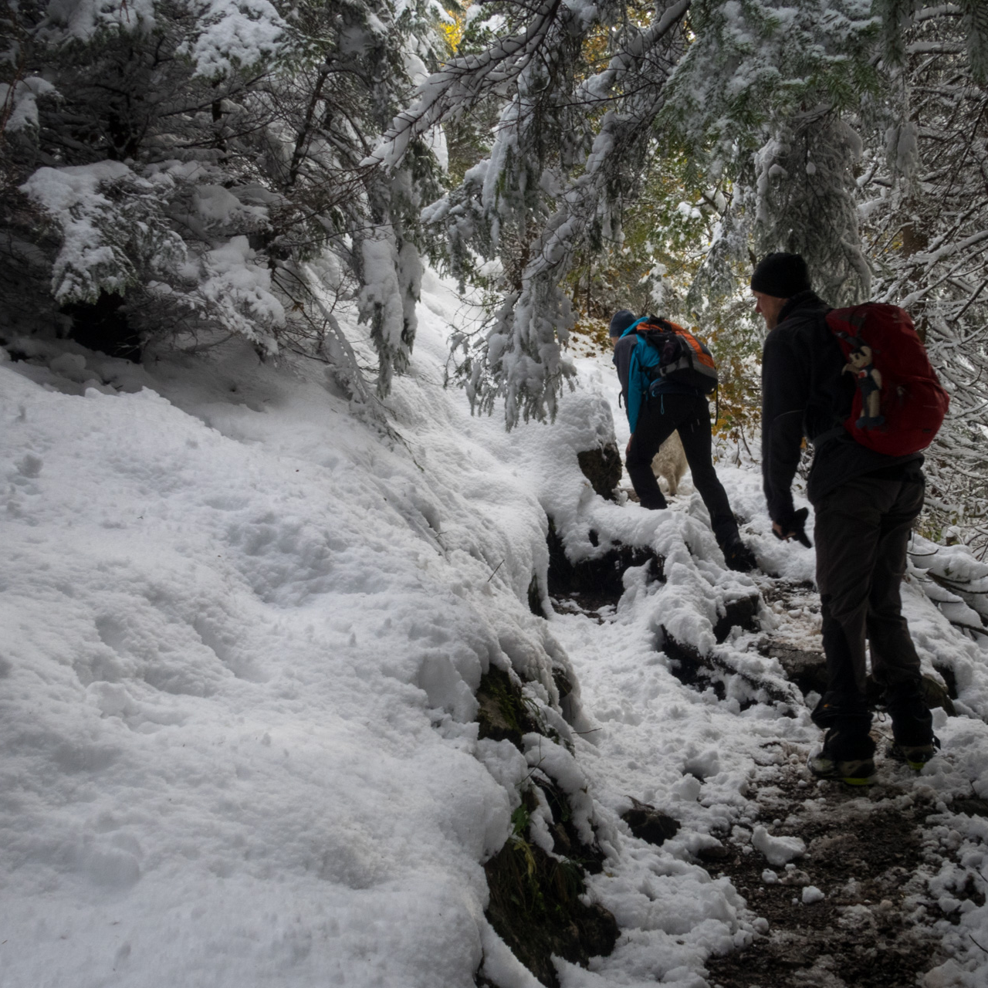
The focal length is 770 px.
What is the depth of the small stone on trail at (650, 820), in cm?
361.1
